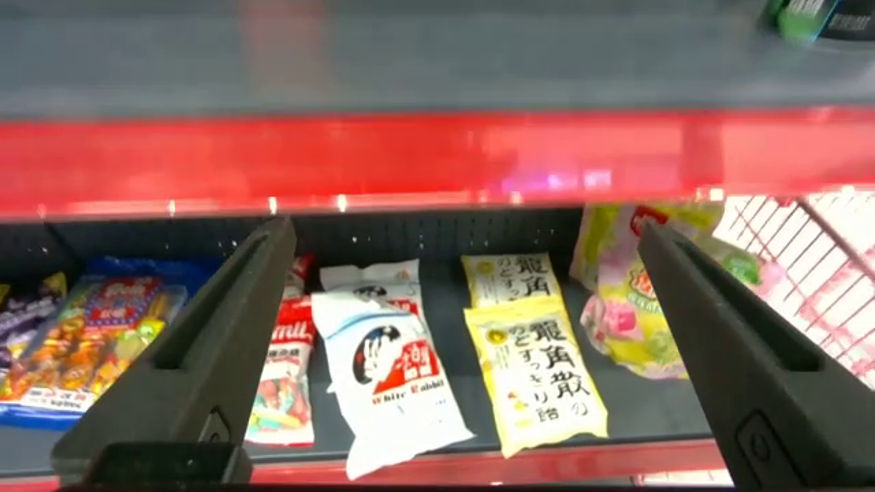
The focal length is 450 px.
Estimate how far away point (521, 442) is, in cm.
45.7
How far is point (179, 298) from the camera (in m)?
0.557
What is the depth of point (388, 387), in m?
0.470
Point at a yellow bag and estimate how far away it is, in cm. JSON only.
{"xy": [548, 407], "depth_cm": 47.9}
